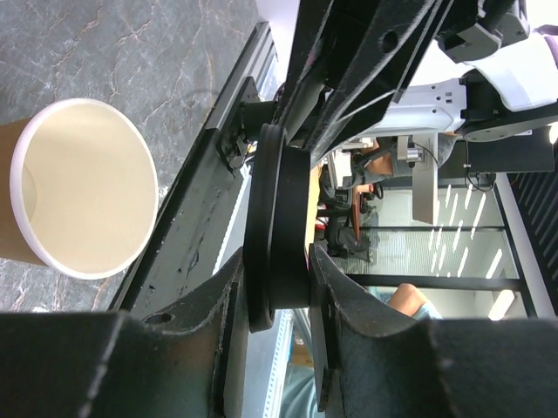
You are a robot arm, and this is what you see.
the lid at [279, 222] vs the point at [364, 187], which is further away
Use a full sentence.
=> Between the point at [364, 187] and the lid at [279, 222], the one that lies farther from the camera is the point at [364, 187].
The point at [37, 185] further away than the point at [96, 53]? Return a boolean.
=> false
What's the distance from my viewpoint to the point at [302, 252] (cm)? Round it. Use a full sentence.
=> The point at [302, 252] lies at roughly 12 cm from the camera.
